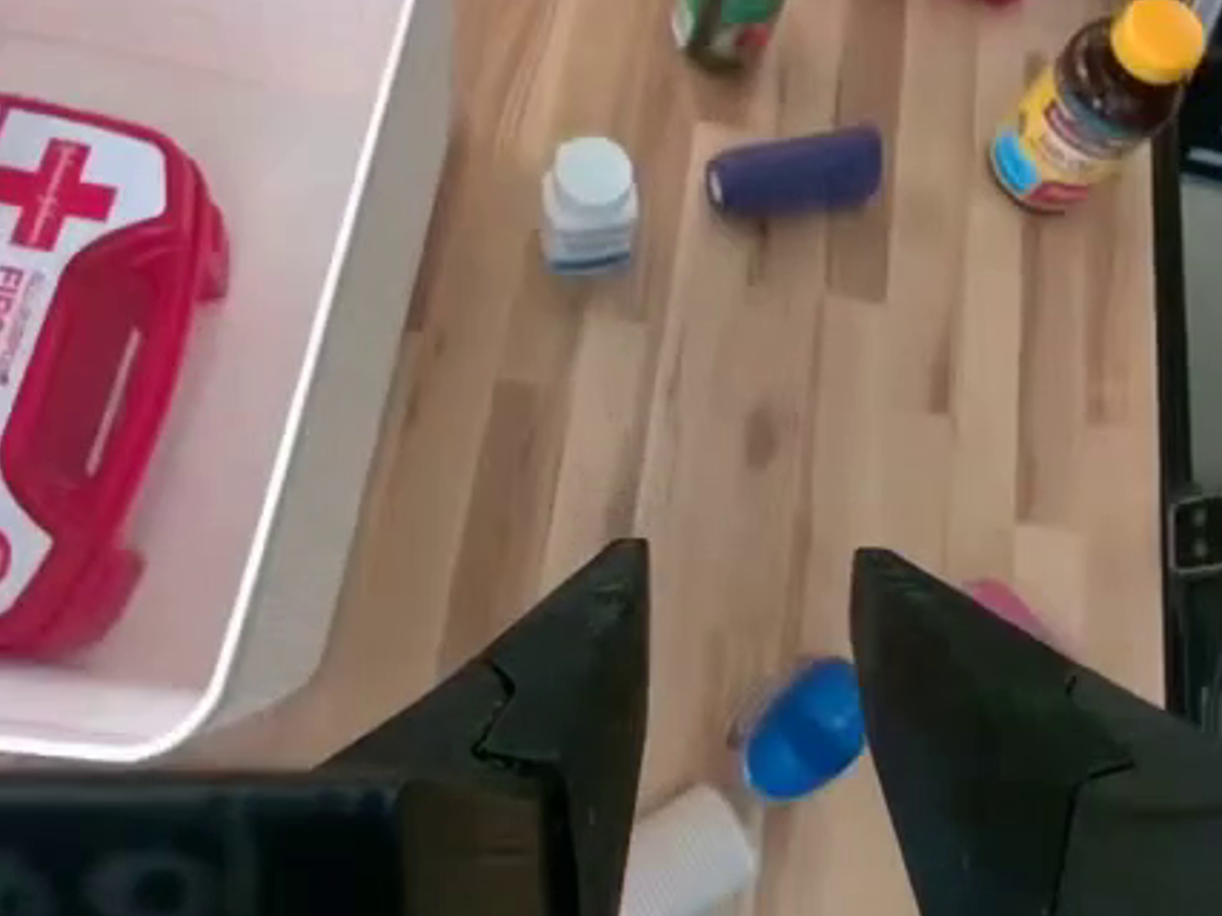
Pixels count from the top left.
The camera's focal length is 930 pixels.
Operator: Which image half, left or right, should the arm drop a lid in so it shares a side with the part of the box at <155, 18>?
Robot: Left.
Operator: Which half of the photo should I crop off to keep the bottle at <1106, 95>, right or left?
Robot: Left.
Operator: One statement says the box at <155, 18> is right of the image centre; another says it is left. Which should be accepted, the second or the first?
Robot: The second.
